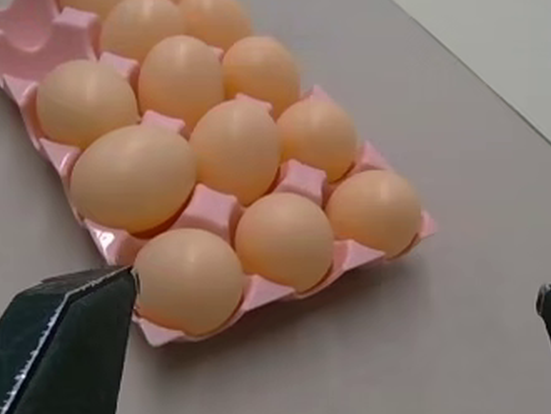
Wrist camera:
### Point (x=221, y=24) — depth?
Roughly 350 millimeters

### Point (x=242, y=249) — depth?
Roughly 249 millimeters

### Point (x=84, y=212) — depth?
Roughly 250 millimeters

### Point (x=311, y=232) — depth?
Roughly 249 millimeters

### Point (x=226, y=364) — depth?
Roughly 242 millimeters

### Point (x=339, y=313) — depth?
Roughly 269 millimeters

